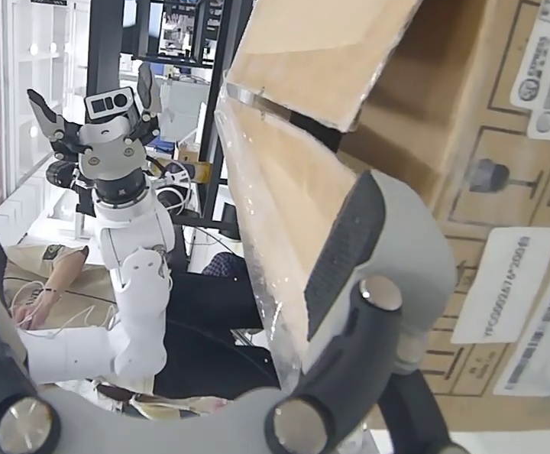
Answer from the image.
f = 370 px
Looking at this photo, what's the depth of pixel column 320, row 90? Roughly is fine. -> Looks like 16 cm.
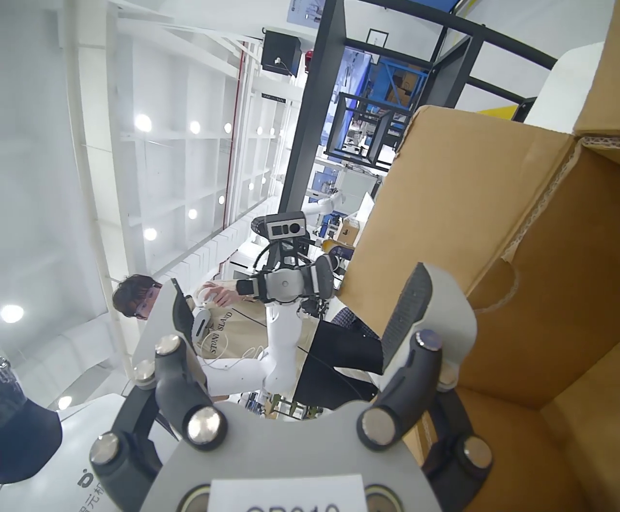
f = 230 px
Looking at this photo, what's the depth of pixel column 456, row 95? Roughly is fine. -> Looks like 50 cm.
